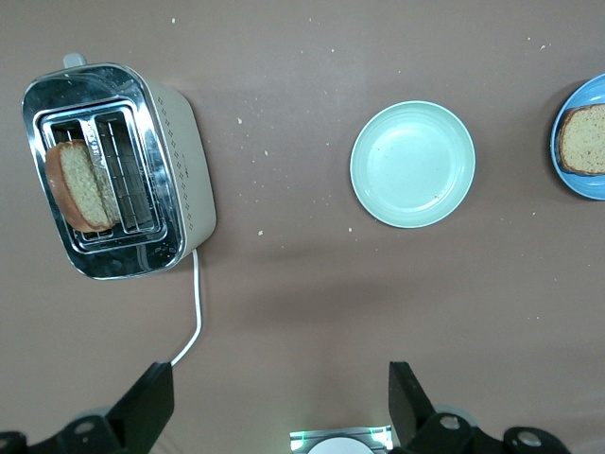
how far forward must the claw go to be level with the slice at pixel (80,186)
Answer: Around 24.2 centimeters.
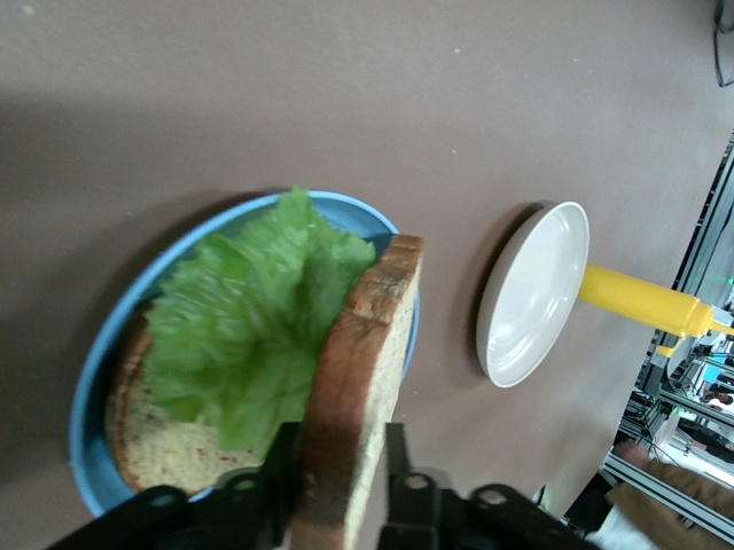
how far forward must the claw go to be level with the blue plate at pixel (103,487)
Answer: Around 2.3 centimeters.
